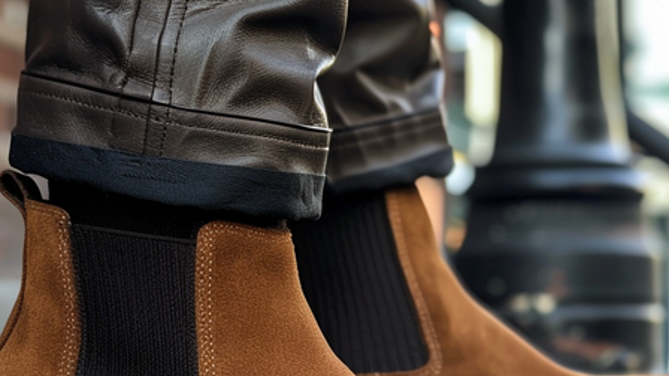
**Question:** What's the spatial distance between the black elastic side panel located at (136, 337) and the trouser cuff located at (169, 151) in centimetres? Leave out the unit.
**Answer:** 8.5

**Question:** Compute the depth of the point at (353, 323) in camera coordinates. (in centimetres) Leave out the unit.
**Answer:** 89.8

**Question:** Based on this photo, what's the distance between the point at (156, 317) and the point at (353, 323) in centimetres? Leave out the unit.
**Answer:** 17.8

